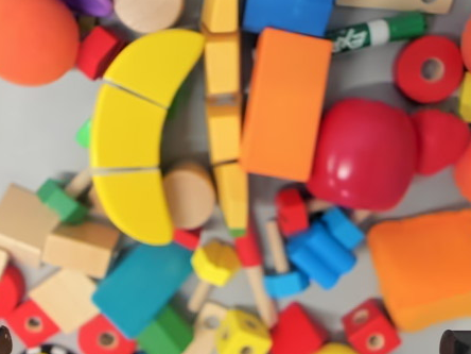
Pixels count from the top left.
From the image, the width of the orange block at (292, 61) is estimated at five centimetres.
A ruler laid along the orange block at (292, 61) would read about nine centimetres.
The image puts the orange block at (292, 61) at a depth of thirty-four centimetres.
